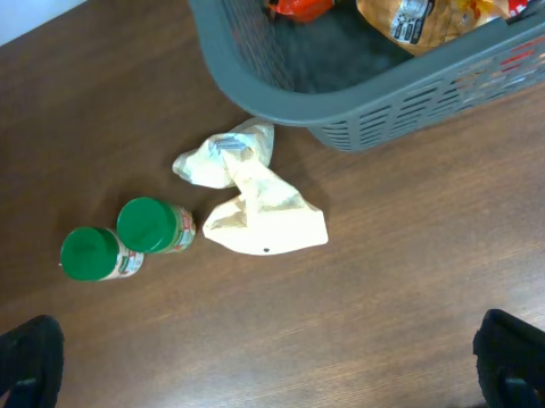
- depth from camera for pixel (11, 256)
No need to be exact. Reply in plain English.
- I'd say 588 mm.
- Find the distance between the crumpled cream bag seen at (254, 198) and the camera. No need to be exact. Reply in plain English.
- It's about 438 mm away.
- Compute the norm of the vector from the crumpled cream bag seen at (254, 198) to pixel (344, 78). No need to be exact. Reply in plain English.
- 190 mm or so.
